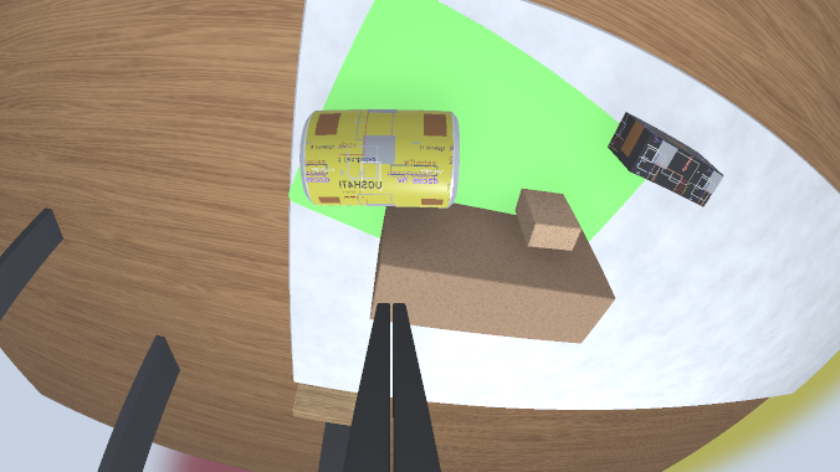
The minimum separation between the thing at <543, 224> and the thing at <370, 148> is 7.0 centimeters.
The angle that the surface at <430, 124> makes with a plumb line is 23 deg.
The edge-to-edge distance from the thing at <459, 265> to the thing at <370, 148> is 1.5 centimeters.
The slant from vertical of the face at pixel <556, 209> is 0 deg.
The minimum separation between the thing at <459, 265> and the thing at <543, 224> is 0.5 centimeters.
